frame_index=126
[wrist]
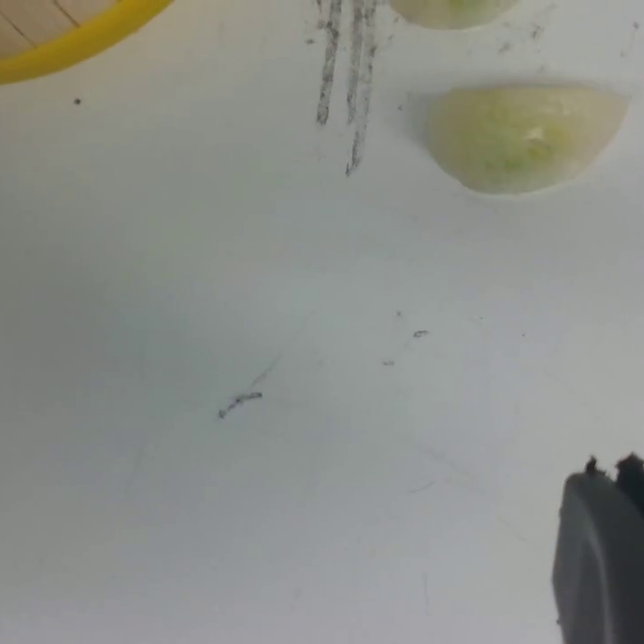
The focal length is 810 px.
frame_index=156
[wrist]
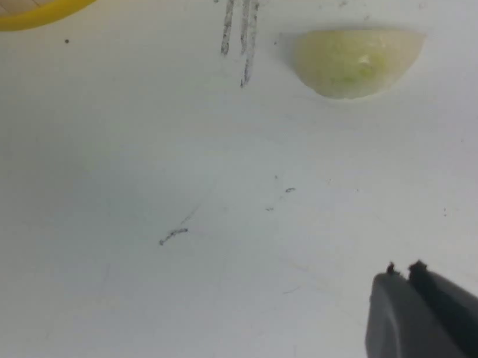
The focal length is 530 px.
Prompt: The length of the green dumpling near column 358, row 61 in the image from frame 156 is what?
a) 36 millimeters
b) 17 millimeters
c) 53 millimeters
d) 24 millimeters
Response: c

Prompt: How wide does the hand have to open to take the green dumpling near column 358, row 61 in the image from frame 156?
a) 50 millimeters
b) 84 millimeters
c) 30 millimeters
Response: c

